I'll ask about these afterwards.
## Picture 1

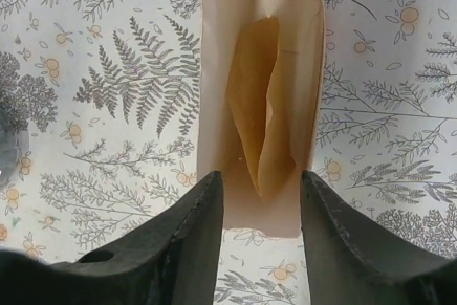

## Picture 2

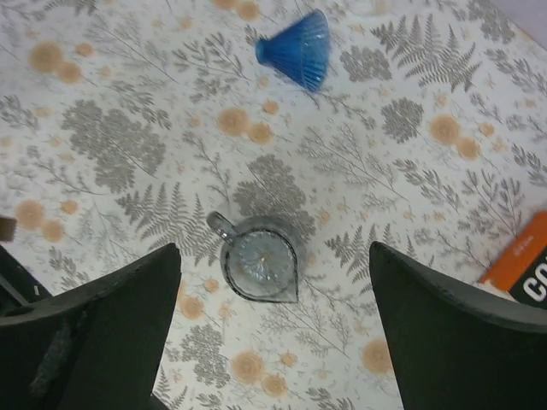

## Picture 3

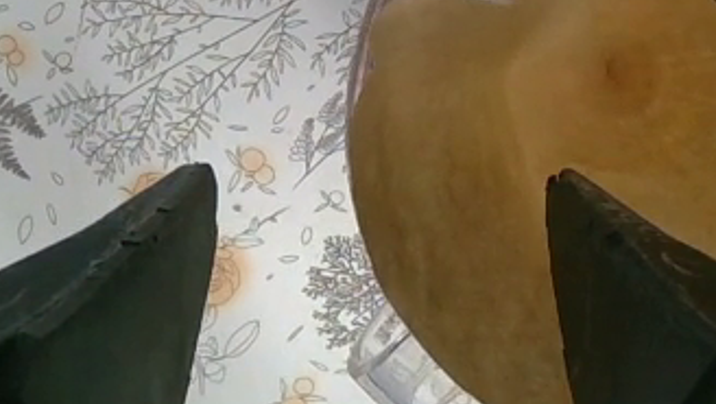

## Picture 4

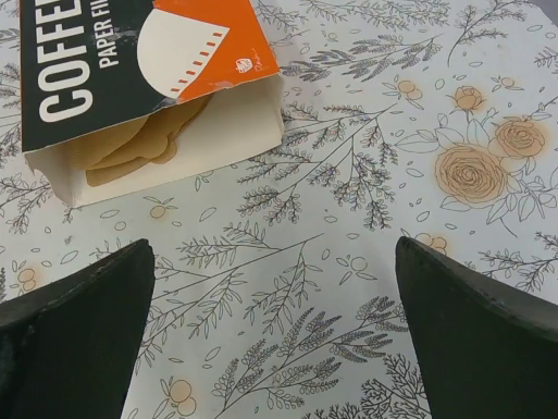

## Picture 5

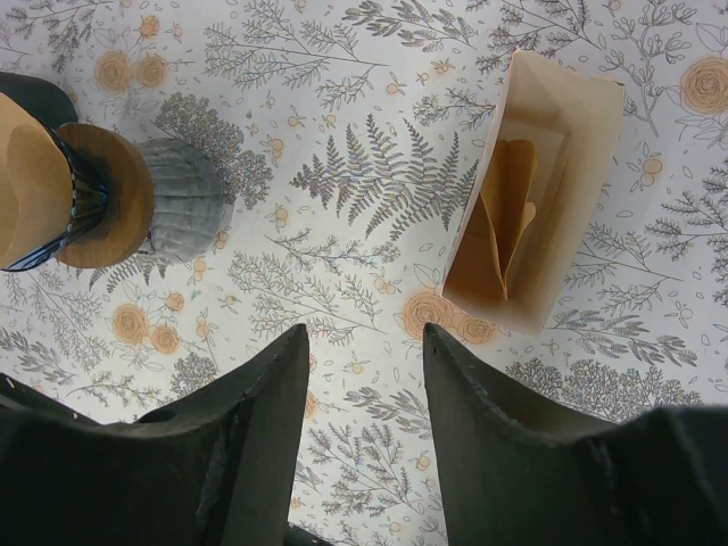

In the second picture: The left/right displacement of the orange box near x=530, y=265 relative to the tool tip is 296 millimetres right.
